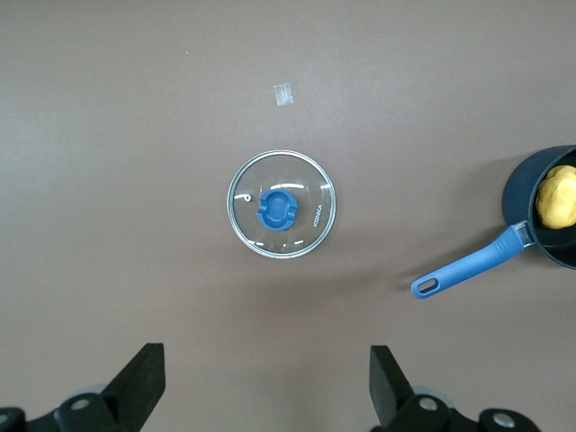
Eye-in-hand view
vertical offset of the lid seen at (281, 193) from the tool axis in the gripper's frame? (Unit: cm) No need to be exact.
The gripper should go 7 cm up.
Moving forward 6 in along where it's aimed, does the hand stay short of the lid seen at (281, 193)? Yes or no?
yes
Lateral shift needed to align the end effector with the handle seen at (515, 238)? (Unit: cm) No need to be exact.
Probably 30 cm right.
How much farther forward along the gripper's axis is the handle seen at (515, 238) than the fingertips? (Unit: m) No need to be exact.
Around 0.29 m to go.
